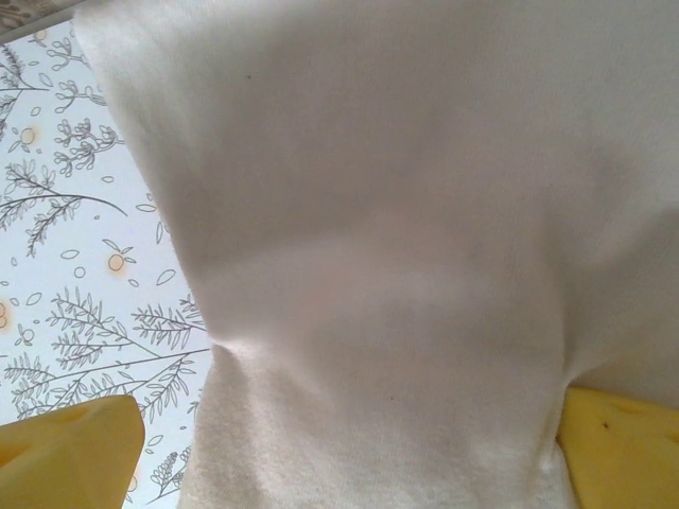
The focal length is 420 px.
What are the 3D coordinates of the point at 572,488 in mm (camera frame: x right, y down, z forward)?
(50, 51, 89)

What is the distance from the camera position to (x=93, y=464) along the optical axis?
0.078 metres

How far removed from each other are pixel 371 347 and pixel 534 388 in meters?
0.039

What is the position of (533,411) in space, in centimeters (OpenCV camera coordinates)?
(4.3, 3.6, 9.4)

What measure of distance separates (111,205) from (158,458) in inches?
4.84

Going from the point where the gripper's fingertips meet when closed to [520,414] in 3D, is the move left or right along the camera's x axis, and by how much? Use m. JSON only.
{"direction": "right", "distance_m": 0.040}

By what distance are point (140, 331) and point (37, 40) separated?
0.167 m

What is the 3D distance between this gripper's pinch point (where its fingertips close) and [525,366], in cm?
4.2

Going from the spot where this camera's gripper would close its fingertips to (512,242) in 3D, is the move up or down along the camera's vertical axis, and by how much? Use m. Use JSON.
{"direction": "up", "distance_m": 0.038}

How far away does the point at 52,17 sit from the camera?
221 millimetres

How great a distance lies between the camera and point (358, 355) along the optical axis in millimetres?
105

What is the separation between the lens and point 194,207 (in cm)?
11.2

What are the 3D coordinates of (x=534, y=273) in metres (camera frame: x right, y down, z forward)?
(0.043, 0.004, 0.093)

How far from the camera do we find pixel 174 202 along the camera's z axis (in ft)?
0.372

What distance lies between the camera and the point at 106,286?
201 millimetres

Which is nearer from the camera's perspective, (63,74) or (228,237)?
(228,237)

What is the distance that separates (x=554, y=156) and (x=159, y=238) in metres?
0.170

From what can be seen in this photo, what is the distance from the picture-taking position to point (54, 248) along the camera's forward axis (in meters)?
0.210

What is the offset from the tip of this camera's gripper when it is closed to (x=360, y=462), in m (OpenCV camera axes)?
(0.003, 0.016, 0.008)

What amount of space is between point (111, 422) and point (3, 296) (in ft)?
0.620

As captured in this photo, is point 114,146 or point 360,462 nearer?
point 360,462

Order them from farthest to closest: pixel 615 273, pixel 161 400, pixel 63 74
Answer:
pixel 63 74 → pixel 161 400 → pixel 615 273

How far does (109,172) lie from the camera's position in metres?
0.204

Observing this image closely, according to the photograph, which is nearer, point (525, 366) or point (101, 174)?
point (525, 366)

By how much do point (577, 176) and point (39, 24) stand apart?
0.281 metres

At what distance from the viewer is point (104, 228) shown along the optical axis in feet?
0.667

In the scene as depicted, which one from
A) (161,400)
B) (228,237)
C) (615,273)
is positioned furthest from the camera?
(161,400)
